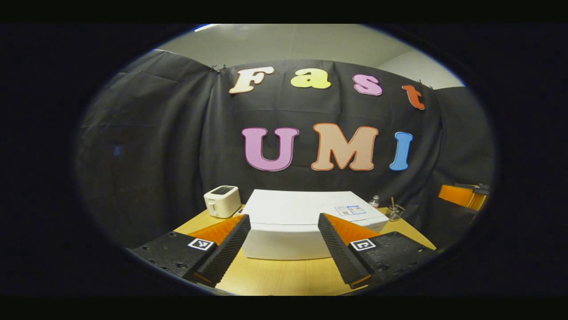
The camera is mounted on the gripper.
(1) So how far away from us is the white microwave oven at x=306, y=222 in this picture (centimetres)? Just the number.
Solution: 32.0
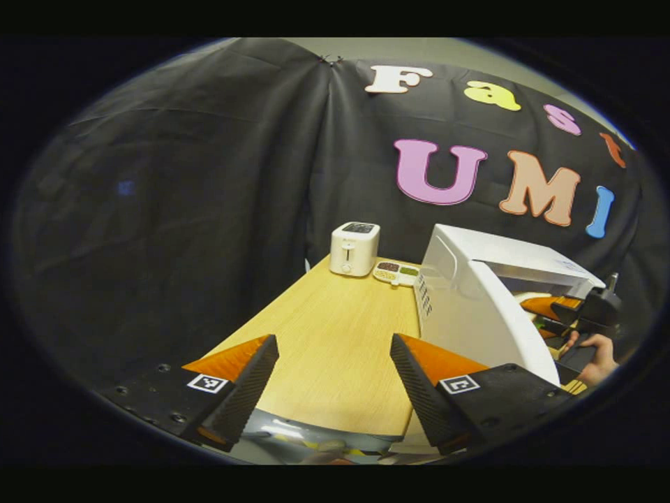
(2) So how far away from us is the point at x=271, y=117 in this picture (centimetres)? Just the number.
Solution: 52.5
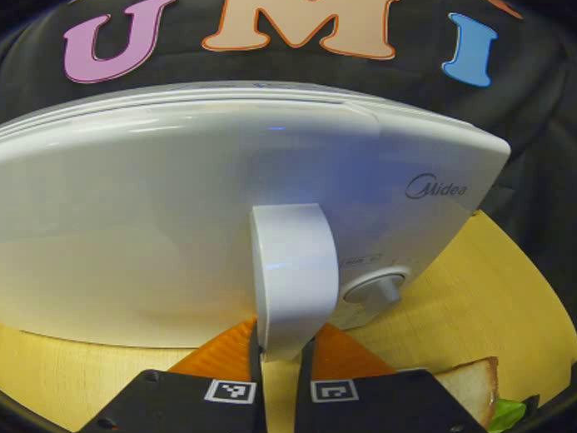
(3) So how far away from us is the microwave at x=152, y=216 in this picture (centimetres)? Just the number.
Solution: 8.6
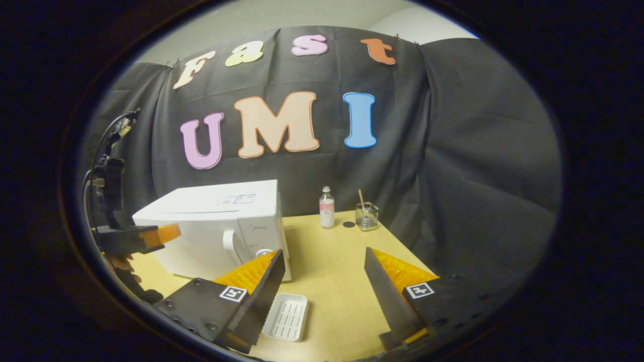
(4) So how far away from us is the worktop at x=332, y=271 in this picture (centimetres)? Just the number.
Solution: 40.2
